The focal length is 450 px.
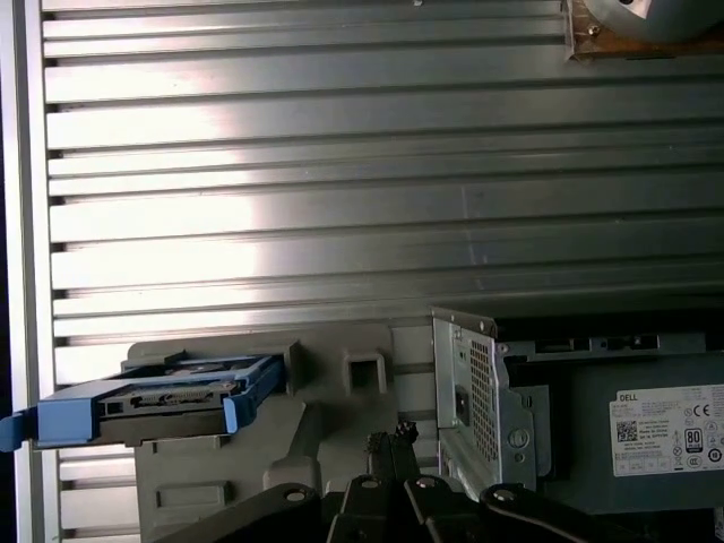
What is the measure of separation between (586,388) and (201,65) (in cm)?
37.7

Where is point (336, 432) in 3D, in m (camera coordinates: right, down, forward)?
(-0.021, 0.128, 0.368)

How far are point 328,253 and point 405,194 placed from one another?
3.26 inches

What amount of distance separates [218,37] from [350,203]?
18.1cm

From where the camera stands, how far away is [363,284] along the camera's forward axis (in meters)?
0.377

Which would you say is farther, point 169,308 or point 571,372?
point 169,308

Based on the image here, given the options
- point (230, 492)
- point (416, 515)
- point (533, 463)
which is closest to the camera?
point (416, 515)

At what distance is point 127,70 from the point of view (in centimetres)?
37.8

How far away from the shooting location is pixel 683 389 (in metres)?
0.222

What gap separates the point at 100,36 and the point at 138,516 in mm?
405

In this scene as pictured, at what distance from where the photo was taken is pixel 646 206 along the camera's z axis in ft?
1.264

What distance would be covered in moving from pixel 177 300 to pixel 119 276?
0.173 feet

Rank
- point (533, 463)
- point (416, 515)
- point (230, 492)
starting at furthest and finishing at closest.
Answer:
point (230, 492) → point (533, 463) → point (416, 515)

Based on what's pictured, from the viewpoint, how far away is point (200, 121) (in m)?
0.378

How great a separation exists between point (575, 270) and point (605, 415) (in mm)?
188

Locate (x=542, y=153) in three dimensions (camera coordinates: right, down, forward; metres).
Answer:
(0.156, -0.107, 0.386)

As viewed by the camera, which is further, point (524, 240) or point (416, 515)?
point (524, 240)

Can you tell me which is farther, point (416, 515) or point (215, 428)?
point (215, 428)

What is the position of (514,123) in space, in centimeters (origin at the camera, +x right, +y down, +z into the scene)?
(13.1, -13.2, 38.4)

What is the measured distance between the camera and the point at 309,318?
1.232 ft

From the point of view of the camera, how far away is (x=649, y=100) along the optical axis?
0.388m

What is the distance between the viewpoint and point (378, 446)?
15.8cm

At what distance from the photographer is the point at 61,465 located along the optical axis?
0.368 meters
